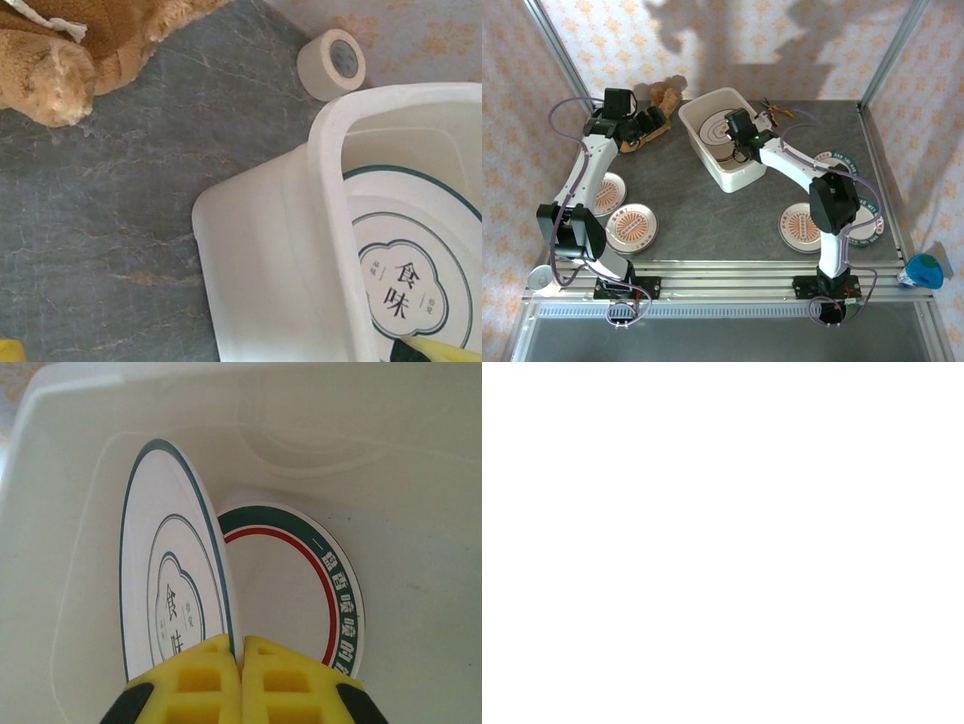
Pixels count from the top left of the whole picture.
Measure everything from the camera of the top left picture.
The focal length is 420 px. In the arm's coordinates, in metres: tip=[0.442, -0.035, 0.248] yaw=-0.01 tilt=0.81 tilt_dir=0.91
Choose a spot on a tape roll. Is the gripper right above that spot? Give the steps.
Tape roll: pixel (332, 63)
Spot straight below the gripper: (28, 304)
Error right in the picture ≈ 0.274 m
Error up in the picture ≈ 0.233 m
Picture right, in the arm's axes = (cos(yaw), sin(yaw)) = (cos(-0.01), sin(-0.01)) = (1.000, -0.010)
Picture up, in the arm's axes = (-sin(yaw), cos(yaw)) = (0.010, 1.000)
Move = error right * picture right + error up * picture up = 0.274 * (1.000, -0.010) + 0.233 * (0.010, 1.000) = (0.276, 0.230) m
New position = tip + move = (0.442, -0.035) + (0.276, 0.230) = (0.718, 0.195) m
Distance to move = sqrt(0.276^2 + 0.230^2) = 0.359 m
Lined up (within 0.02 m)? 0.359 >= 0.02, so no
